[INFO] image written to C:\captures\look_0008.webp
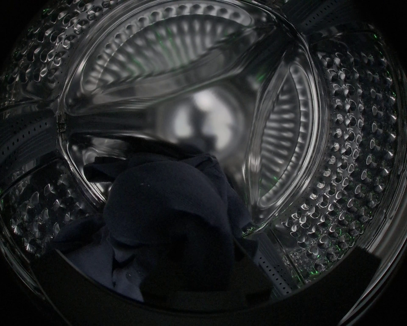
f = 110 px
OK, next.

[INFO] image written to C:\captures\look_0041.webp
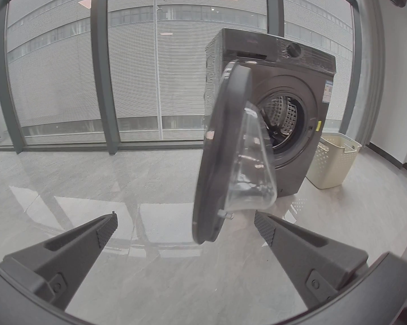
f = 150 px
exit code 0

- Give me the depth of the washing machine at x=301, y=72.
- 48.1 centimetres
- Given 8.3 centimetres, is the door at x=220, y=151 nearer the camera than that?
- No
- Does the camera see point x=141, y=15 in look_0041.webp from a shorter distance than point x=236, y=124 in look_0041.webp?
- No
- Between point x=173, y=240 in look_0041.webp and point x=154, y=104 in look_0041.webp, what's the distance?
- 106.4 centimetres
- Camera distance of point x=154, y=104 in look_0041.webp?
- 116.8 centimetres
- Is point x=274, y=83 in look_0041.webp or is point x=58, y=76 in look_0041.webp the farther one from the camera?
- Point x=58, y=76 in look_0041.webp
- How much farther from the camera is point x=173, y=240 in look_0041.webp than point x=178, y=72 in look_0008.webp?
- 54.5 centimetres
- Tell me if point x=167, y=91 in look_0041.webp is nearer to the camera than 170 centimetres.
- Yes
